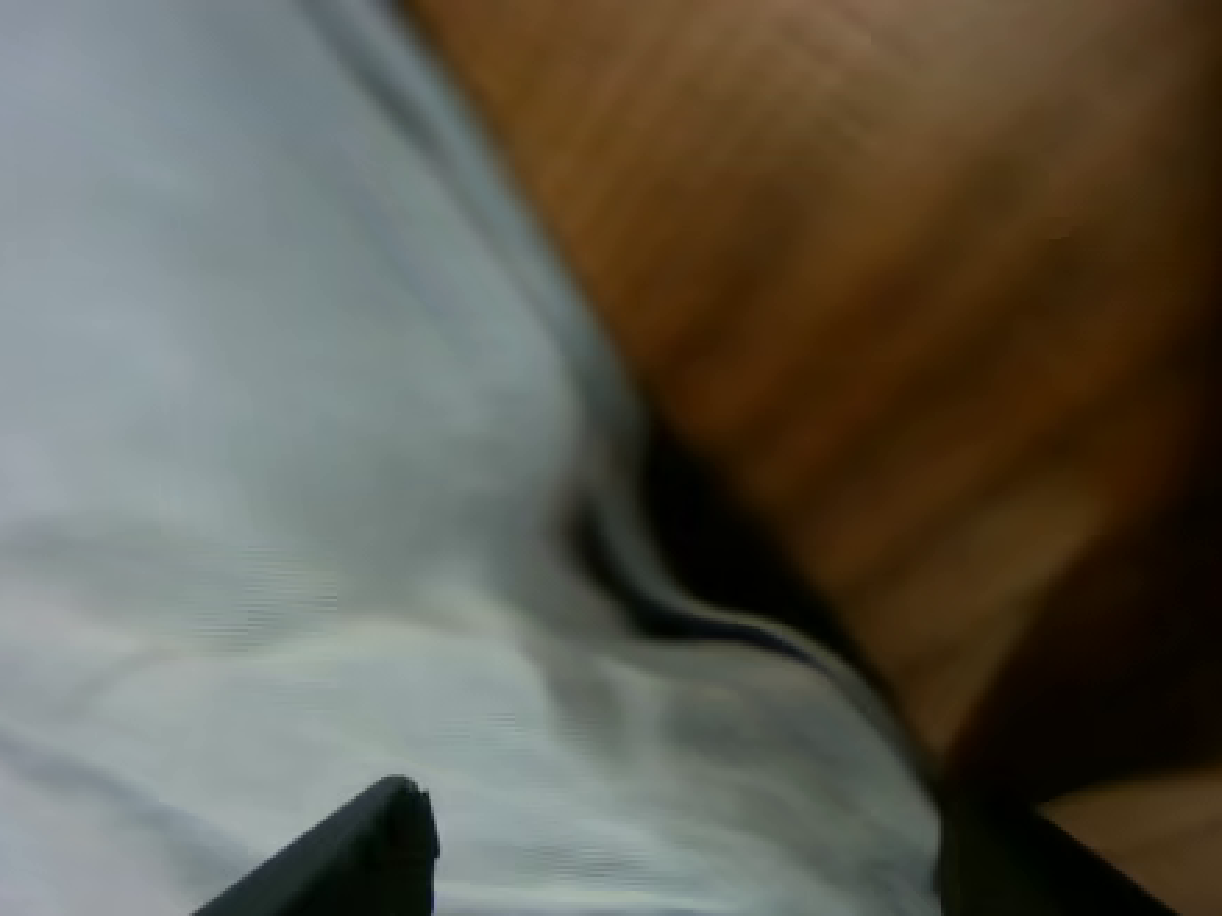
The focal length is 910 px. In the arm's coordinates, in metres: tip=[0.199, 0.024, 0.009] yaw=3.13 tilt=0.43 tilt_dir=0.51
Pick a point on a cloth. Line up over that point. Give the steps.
Cloth: at (221, 413)
Spot straight below the gripper: (750, 683)
Gap right in the image ~ -0.079 m
Gap up in the image ~ 0.019 m
Image right, in the arm's axes = (cos(yaw), sin(yaw)) = (cos(3.13), sin(3.13)) = (-1.000, 0.012)
Image up, in the arm's axes = (-sin(yaw), cos(yaw)) = (-0.012, -1.000)
Move = gap right * image right + gap up * image up = -0.079 * (-1.000, 0.012) + 0.019 * (-0.012, -1.000) = (0.079, -0.020) m
New position = tip + move = (0.199, 0.024) + (0.079, -0.020) = (0.278, 0.004) m
Distance to move = sqrt(0.079**2 + (-0.020)**2) = 0.081 m
Lined up to begin with (within 0.02 m)? 0.081 >= 0.02, so no
